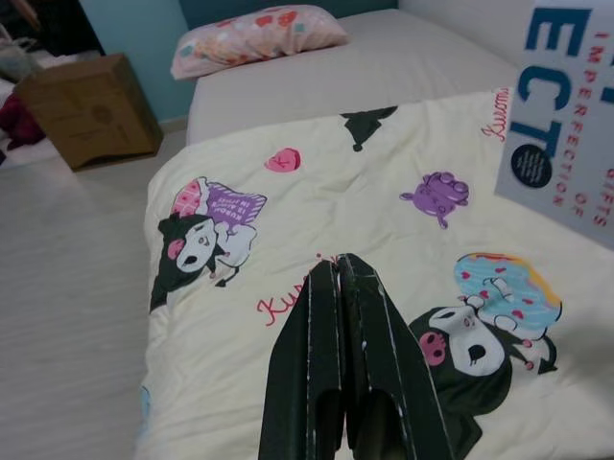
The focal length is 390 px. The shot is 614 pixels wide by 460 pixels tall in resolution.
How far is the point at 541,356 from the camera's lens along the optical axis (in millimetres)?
464

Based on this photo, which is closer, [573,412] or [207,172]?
[573,412]

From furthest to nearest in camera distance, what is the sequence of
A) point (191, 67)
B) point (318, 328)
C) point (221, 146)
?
point (191, 67) → point (221, 146) → point (318, 328)

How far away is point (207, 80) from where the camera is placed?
1.209 meters

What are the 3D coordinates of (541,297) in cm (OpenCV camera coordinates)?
(29.3, 8.1, 51.1)

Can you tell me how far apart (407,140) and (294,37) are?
2.333 feet

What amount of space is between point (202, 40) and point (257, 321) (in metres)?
1.077

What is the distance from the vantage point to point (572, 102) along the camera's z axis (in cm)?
23.7

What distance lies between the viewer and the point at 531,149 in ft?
0.902

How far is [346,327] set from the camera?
8.2 cm

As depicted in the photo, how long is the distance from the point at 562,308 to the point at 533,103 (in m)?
0.341

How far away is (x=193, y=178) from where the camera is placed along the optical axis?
737 mm

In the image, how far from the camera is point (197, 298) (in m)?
0.583

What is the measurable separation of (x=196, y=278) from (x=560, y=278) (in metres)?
0.514

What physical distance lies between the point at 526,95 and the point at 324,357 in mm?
262

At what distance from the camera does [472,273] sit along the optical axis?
1.792ft

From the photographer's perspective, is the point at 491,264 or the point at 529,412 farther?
the point at 491,264

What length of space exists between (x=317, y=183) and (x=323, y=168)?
0.126 ft

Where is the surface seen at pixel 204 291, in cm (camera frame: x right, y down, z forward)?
(-16.2, 8.5, 58.6)

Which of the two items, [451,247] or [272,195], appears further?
[272,195]

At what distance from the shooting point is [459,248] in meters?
0.579

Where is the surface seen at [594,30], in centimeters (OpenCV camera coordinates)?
(15.1, -11.1, 21.4)

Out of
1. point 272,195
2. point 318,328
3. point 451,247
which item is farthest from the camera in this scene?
point 272,195
